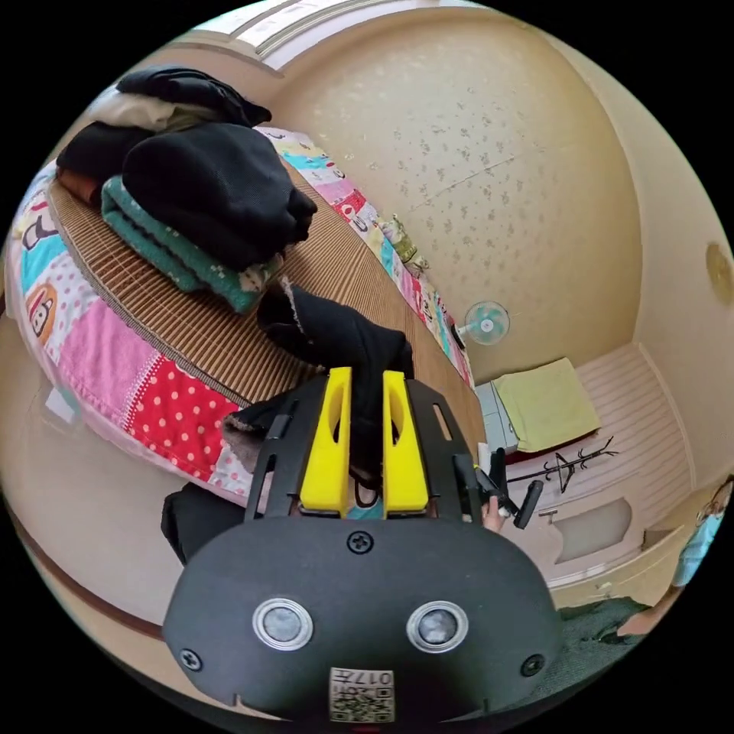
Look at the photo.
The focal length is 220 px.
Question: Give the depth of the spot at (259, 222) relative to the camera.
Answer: In this image, the depth of the spot at (259, 222) is roughly 0.174 m.

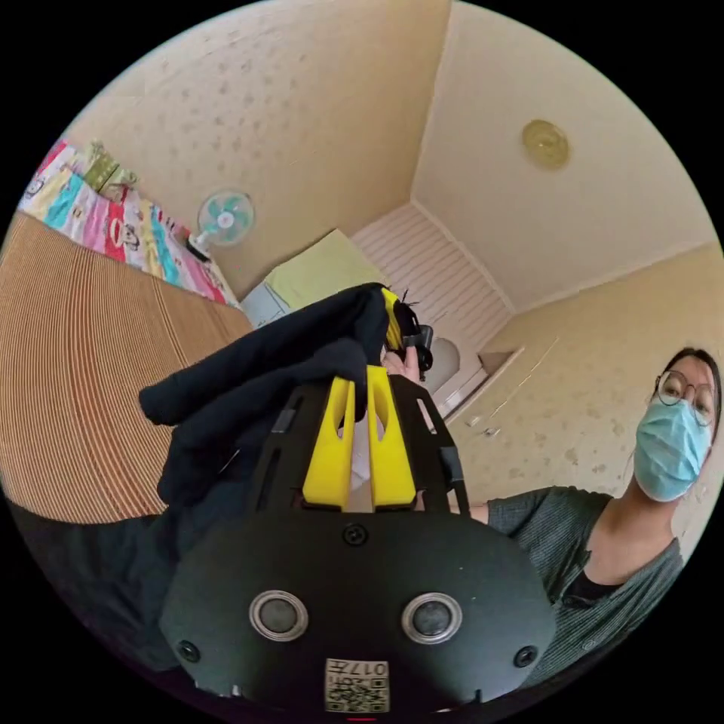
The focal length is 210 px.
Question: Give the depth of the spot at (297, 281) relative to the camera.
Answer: In this image, the depth of the spot at (297, 281) is roughly 2.051 m.

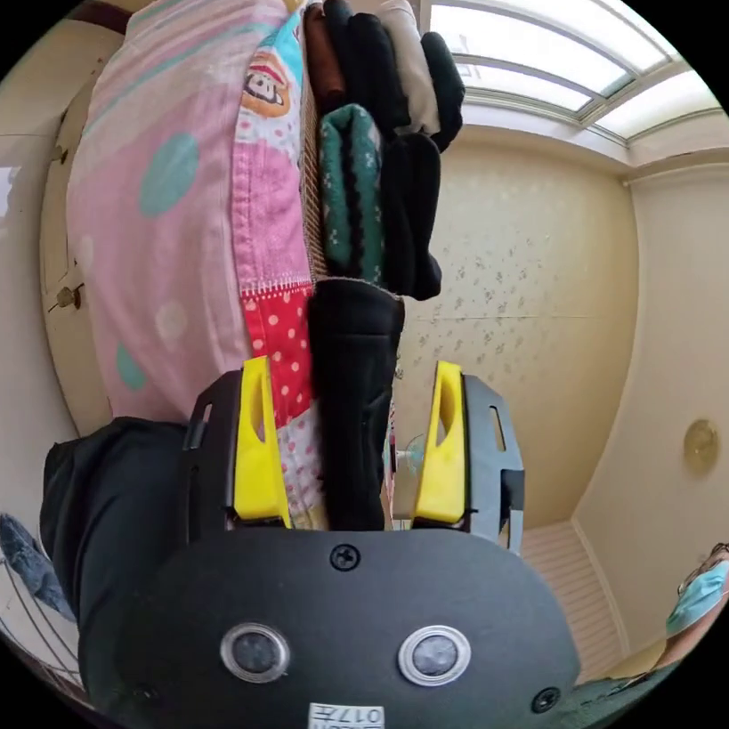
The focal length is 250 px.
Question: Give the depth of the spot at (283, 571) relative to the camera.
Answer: In this image, the depth of the spot at (283, 571) is roughly 0.042 m.

